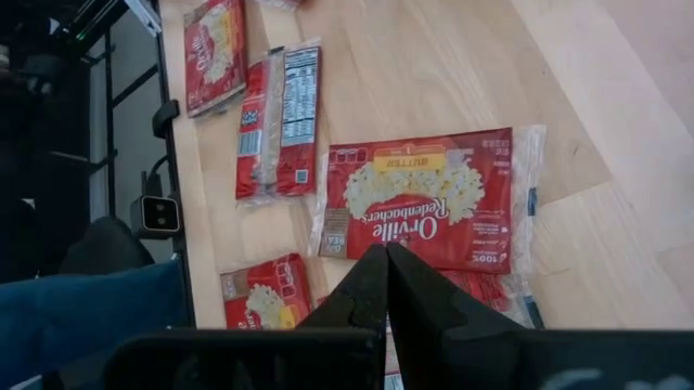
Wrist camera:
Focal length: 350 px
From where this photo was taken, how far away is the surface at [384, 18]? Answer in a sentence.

I'd estimate 33.9 cm.

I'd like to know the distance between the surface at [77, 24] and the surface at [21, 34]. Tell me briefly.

Around 8.6 cm, point to point.

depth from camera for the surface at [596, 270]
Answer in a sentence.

It's about 22.5 cm away.

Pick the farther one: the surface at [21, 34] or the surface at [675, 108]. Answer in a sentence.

I'd go with the surface at [21, 34].

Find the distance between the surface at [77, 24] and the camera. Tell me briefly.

About 64.9 cm.

